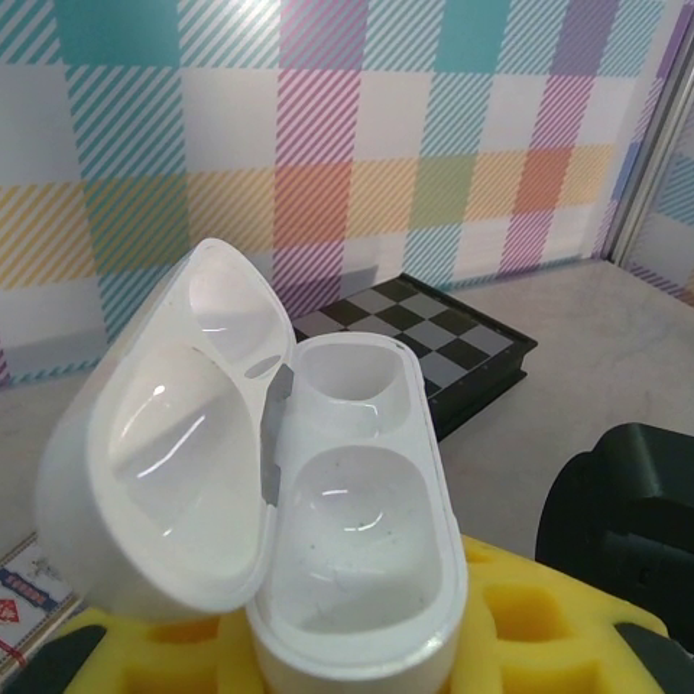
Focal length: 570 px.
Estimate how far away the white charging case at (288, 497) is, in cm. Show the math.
Real size ≈ 4.2 cm
Opposite edges: (86, 382), (464, 598)
Size in the image = √((464 − 86)² + (598 − 382)²) = 435 px
Depth = focal length × real size / size in the image = 570 × 4.2 / 435 = 5.5 cm
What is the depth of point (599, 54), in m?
0.699
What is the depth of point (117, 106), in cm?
45.4
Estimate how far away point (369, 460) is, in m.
0.068
